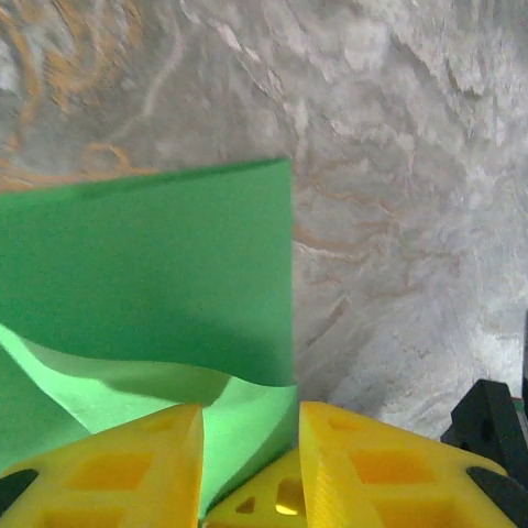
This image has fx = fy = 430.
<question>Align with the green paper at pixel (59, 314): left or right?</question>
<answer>left</answer>
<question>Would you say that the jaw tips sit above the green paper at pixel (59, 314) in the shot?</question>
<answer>no</answer>
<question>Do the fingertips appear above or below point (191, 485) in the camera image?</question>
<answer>above</answer>
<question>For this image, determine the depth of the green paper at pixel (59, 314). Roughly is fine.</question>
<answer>9 cm</answer>
